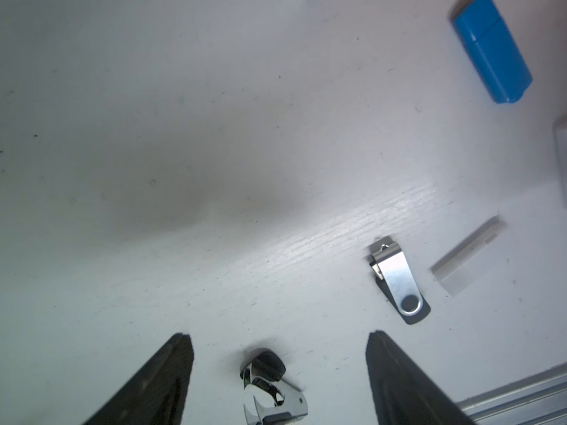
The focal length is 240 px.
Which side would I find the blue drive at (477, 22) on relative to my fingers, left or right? My answer: right.
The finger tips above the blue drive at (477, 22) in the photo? No.
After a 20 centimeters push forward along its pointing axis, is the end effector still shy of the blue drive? No
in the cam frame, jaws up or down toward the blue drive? That's a move up.
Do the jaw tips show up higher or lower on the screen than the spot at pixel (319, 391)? The jaw tips are higher in the picture.
